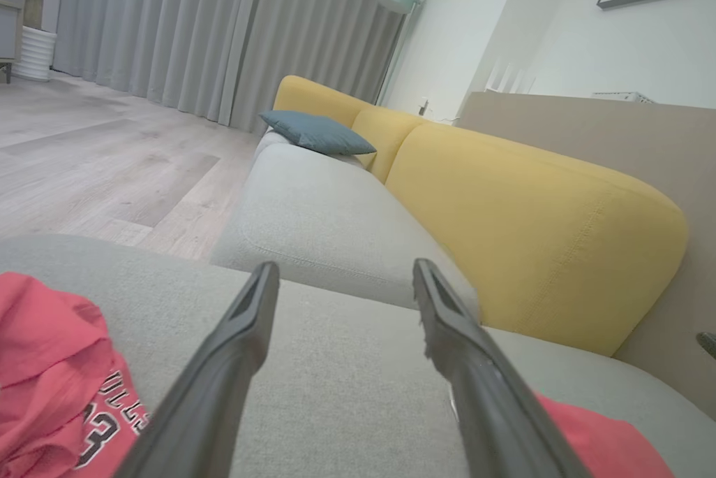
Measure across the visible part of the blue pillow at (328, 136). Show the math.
Real size ≈ 63.3 cm
Endpoints: (260, 114), (374, 151)
Size in the image = √((374 − 260)² + (151 − 114)²) = 120 px
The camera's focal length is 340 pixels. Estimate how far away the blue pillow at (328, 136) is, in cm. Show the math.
Distance = focal length × real size / size in the image = 340 × 63.3 / 120 = 179.3 cm
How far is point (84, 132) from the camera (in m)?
1.813
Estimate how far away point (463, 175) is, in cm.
103.3
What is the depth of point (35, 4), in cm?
232.0
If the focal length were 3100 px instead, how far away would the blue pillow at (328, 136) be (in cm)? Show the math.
Distance = focal length × real size / size in the image = 3100 × 63.3 / 120 = 1635.2 cm
